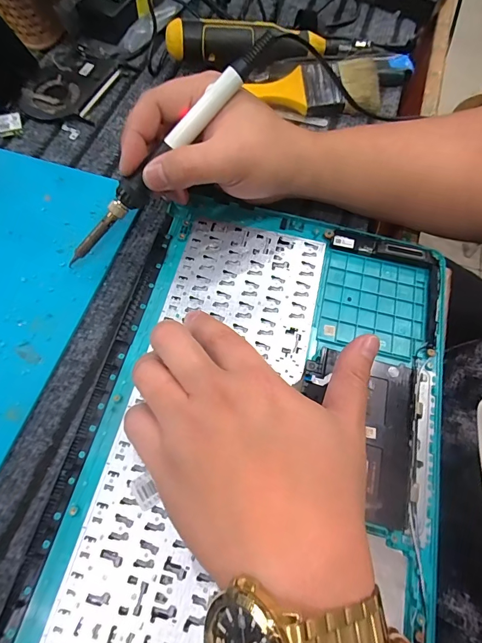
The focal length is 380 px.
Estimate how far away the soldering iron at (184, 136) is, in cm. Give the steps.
Edges: (265, 32), (81, 258)
Real span parallel to the image plane ≈ 19.8 cm
Span in the image = sqrt((265 - 81)^2 + (258 - 32)^2) = 291 px
Distance from the camera = focal length * real span / span in the image = 380 * 19.8 / 291 = 25.9 cm
